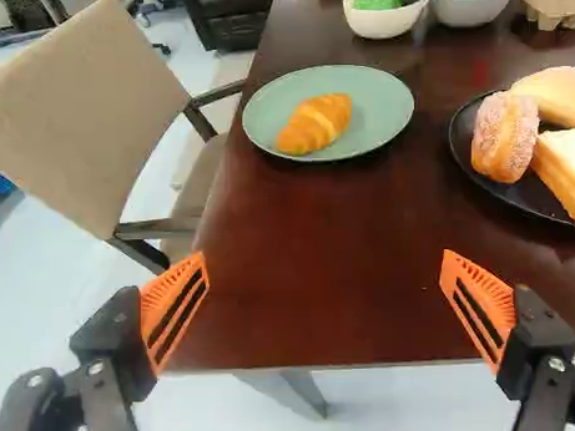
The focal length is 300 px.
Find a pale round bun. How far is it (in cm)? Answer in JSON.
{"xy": [564, 95], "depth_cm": 35.4}
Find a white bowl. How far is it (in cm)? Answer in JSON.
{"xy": [383, 19], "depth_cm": 57.7}
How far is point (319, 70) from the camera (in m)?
0.539
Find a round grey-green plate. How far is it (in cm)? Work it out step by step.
Position in the image: (381, 113)
Edge pixels: (242, 113), (412, 113)
Span in the image = 412 - 242 = 170 px
True span ≈ 25.4 cm
Distance from the camera = focal length · true span / span in the image = 300 · 25.4 / 170 = 44.8 cm
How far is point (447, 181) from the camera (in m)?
0.351
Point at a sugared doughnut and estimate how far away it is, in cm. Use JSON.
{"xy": [504, 137], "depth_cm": 31.2}
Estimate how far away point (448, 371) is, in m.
0.835
